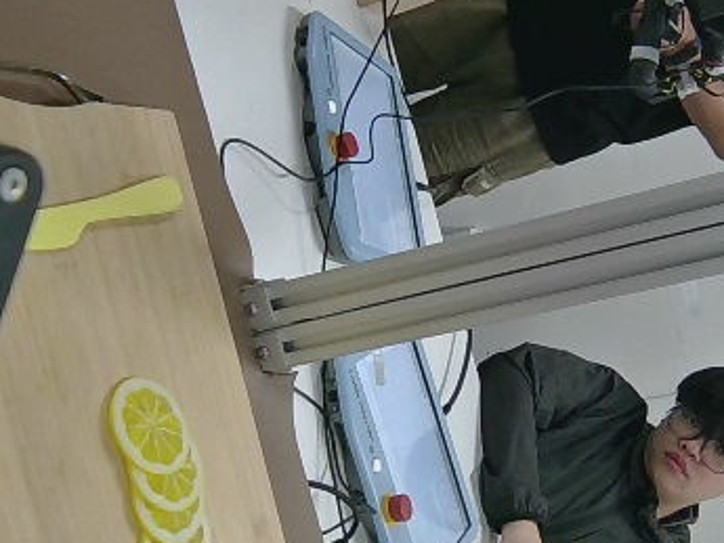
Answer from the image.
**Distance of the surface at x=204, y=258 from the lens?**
~0.665 m.

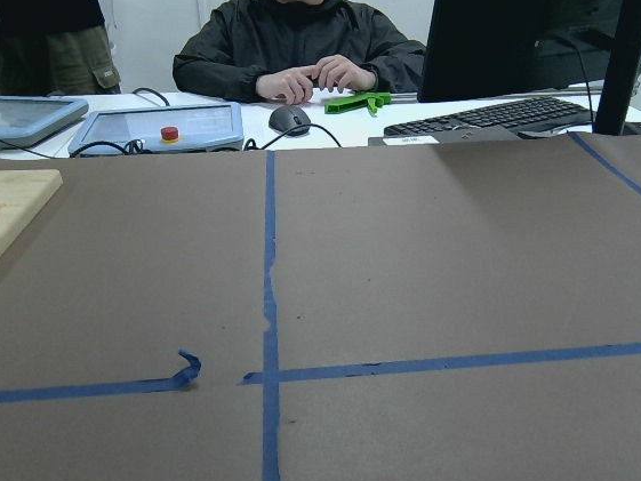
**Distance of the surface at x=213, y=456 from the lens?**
~0.287 m.

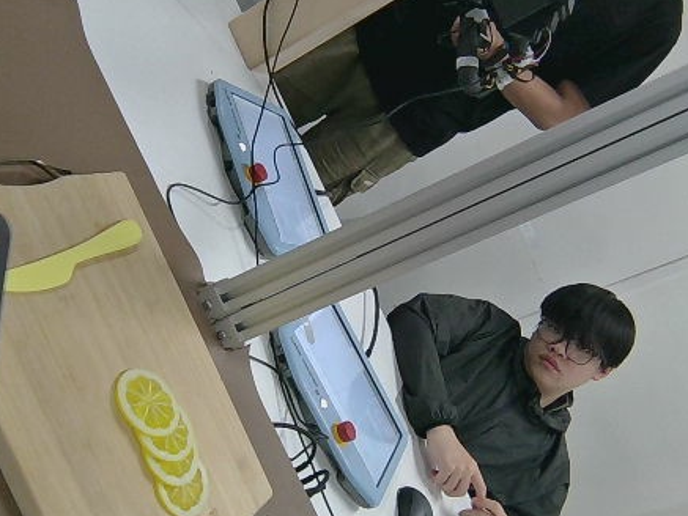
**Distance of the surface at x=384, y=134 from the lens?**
~1.663 m.

